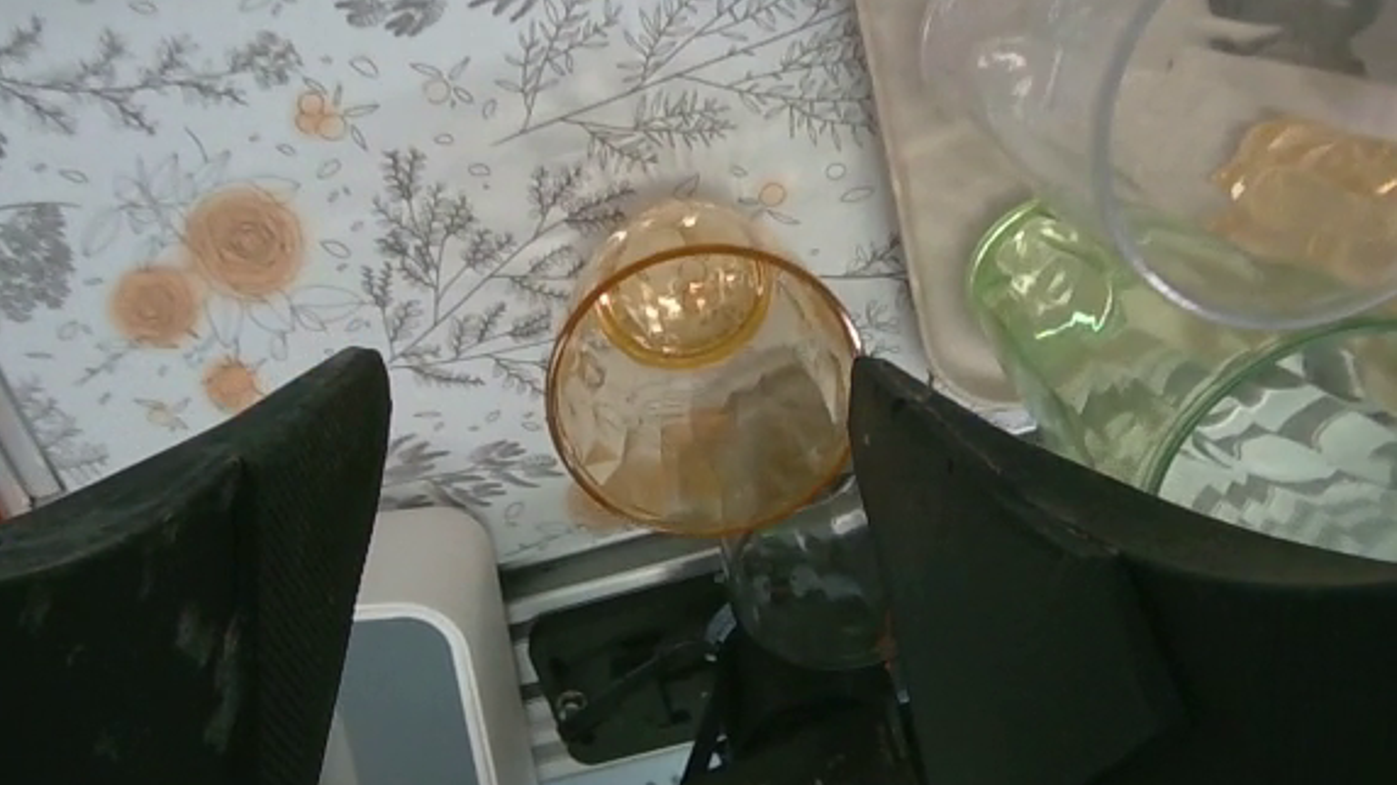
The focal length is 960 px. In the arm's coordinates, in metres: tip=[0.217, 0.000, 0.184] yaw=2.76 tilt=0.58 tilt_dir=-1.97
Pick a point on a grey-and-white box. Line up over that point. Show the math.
Grey-and-white box: at (408, 642)
Going straight down, the gripper lands at: (617, 156)
Error right in the picture: about -0.067 m
Error up in the picture: about -0.144 m
Picture right, in the arm's axes = (cos(yaw), sin(yaw)) = (cos(2.76), sin(2.76)) = (-0.928, 0.372)
Picture up, in the arm's axes = (-sin(yaw), cos(yaw)) = (-0.372, -0.928)
Move = error right * picture right + error up * picture up = -0.067 * (-0.928, 0.372) + (-0.144) * (-0.372, -0.928) = (0.116, 0.109) m
New position = tip + move = (0.217, 0.000) + (0.116, 0.109) = (0.333, 0.109) m
Length of the move = sqrt(0.116^2 + 0.109^2) = 0.159 m
Lined up to begin with (within 0.02 m)? 0.159 >= 0.02, so no
